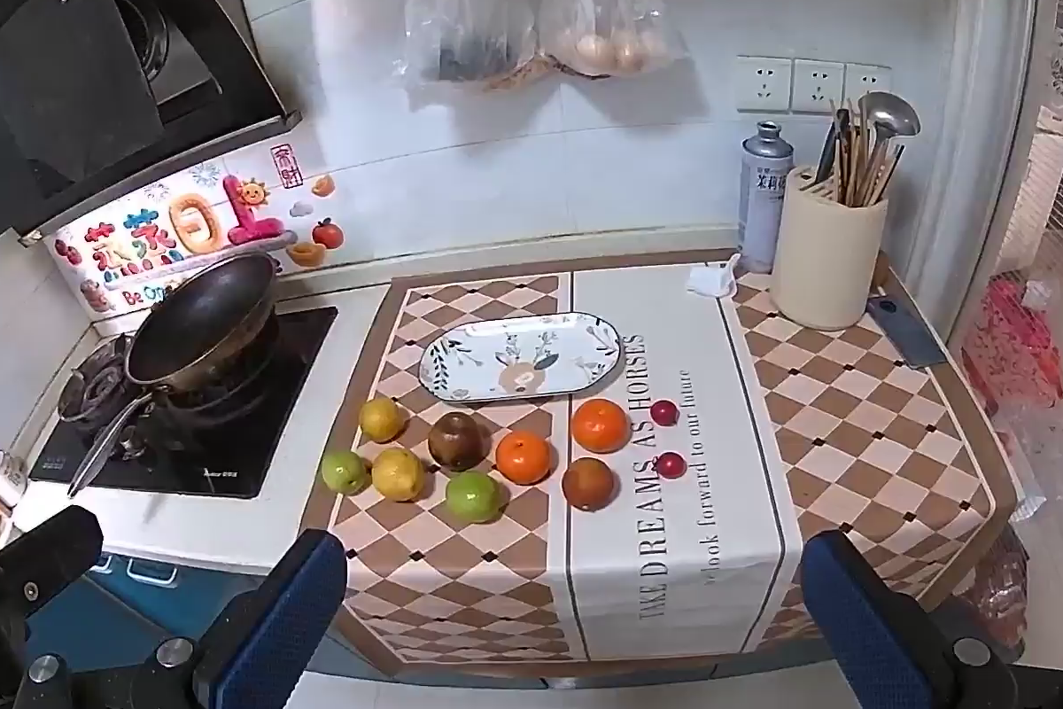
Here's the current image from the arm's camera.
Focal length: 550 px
(1) If you stood opposite the camera facing the lens, which side is the black wok on, left or right?
Solution: Right.
(2) Tapping the black wok on its left edge sends it which way, away from the centre or toward the centre of the image?
Solution: Toward the centre.
